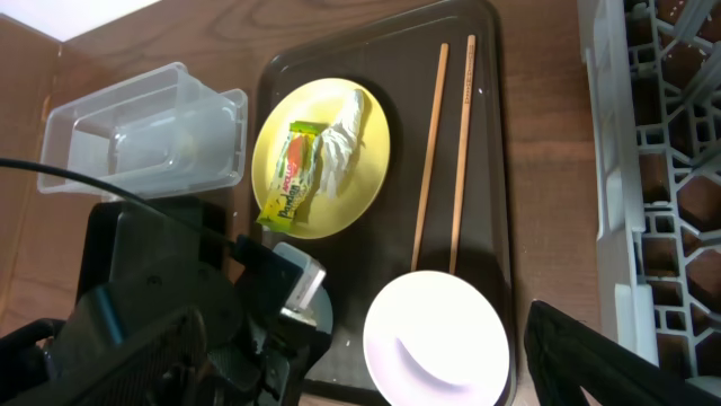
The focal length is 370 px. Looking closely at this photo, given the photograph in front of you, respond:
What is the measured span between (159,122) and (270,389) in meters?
0.489

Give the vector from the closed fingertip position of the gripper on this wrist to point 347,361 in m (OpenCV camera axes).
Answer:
(-0.010, 0.129, 0.278)

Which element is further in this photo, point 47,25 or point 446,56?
point 47,25

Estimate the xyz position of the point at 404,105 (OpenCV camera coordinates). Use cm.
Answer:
(5.1, -10.2, 38.9)

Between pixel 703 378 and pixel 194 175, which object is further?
pixel 194 175

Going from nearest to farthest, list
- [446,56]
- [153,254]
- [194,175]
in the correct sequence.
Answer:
[446,56], [194,175], [153,254]

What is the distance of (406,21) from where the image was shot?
0.400 m

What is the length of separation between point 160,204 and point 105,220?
0.140 meters

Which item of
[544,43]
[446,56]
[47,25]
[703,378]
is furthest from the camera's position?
[47,25]

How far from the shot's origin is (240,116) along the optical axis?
0.502m

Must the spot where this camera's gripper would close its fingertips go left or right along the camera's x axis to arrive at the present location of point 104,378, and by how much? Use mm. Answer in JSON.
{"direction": "left", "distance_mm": 42}

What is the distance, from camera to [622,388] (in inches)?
2.41

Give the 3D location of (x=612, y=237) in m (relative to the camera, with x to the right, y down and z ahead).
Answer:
(0.169, 0.024, 0.240)

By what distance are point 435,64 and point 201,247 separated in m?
0.350

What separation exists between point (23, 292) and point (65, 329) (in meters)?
0.778

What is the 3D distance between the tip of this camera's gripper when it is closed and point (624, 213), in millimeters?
192

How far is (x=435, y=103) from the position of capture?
369 millimetres

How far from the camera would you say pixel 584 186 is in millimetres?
302

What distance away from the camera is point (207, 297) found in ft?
0.685

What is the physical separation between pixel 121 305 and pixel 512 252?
0.947ft

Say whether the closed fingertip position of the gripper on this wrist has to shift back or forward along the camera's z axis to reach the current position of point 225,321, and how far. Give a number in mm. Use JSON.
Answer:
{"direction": "forward", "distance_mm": 112}

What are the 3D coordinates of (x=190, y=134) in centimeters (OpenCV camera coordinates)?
(-19.7, -7.9, 43.2)

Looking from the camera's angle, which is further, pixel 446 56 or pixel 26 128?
pixel 26 128

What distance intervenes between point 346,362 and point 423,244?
0.146 meters

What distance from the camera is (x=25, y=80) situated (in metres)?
0.787

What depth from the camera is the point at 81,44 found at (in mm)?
789

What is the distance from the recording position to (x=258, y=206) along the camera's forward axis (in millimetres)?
465
